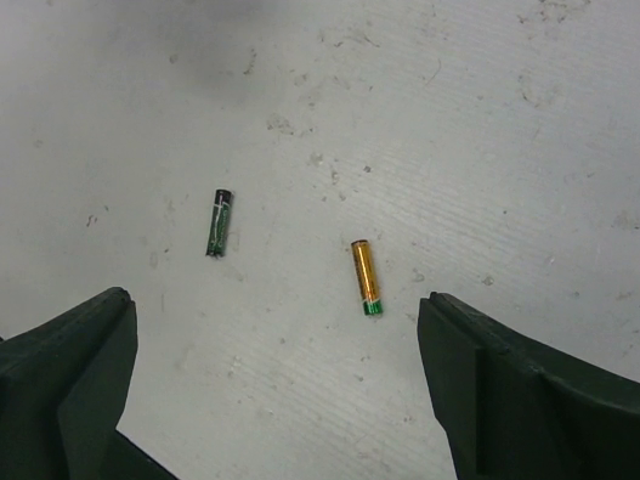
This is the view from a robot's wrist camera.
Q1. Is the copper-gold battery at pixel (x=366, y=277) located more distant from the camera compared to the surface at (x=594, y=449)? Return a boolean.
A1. true

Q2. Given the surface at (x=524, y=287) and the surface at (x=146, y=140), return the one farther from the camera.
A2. surface at (x=146, y=140)

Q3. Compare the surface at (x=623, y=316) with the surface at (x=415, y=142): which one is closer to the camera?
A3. surface at (x=623, y=316)

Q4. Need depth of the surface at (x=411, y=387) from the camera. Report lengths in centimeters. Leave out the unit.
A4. 29.5

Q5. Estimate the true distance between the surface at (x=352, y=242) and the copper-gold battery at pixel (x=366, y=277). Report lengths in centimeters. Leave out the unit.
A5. 2.2

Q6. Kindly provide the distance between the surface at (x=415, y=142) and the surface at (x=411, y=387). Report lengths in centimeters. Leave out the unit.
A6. 14.0

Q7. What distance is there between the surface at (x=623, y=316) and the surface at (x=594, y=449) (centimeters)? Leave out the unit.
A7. 23.6

